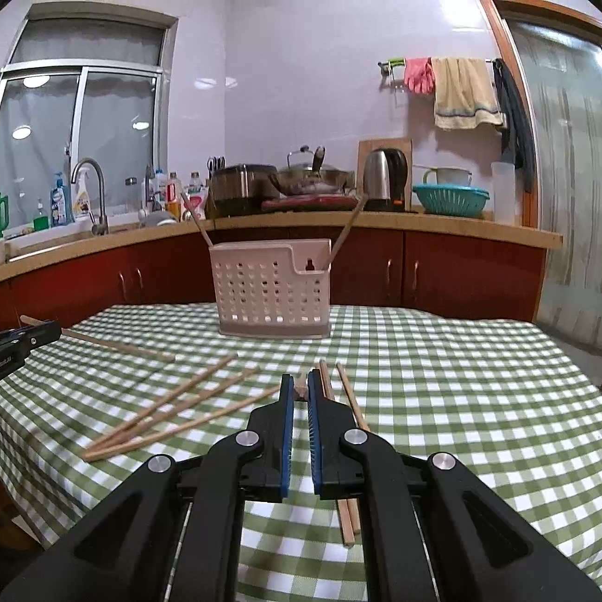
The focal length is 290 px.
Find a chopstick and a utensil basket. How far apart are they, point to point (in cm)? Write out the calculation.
Chopstick: pixel (130, 446), depth: about 21.5 cm
Utensil basket: pixel (272, 291), depth: about 42.0 cm
Offset across the image: about 20.0 cm
Depth offset = 42.0 - 21.5 = 20.5 cm
Straight-line distance = sqrt(offset across the image^2 + depth offset^2) = sqrt(20.0^2 + 20.5^2) = 28.6 cm
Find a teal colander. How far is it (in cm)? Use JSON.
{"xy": [442, 199], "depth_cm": 81.6}
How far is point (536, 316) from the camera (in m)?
0.530
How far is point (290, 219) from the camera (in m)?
0.837
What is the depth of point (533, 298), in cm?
51.1
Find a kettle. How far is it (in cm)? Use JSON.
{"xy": [385, 166], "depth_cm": 81.8}
